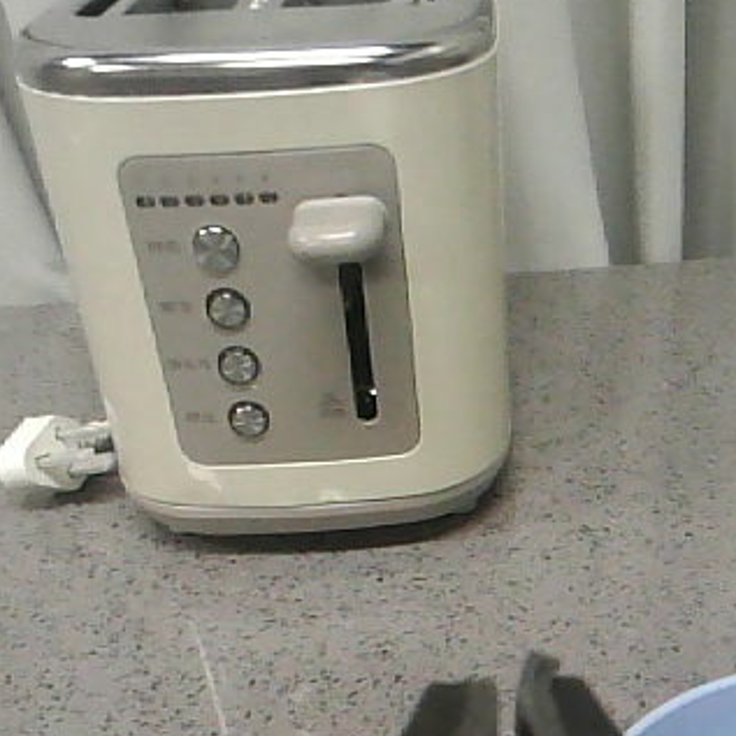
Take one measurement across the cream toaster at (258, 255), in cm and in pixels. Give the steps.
Actual span ≈ 14.0 cm
Edges: (69, 262), (503, 246)
Apparent span = sqrt((503 - 69)^2 + (262 - 246)^2) = 434 px
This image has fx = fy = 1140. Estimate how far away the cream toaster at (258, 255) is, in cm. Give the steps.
Distance = focal length * actual span / apparent span = 1140 * 14.0 / 434 = 36.8 cm
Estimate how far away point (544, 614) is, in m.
0.394
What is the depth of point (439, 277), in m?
0.369
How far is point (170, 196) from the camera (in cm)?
34.4
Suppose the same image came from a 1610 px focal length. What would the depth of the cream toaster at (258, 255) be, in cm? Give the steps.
Distance = focal length * actual span / apparent span = 1610 * 14.0 / 434 = 51.9 cm
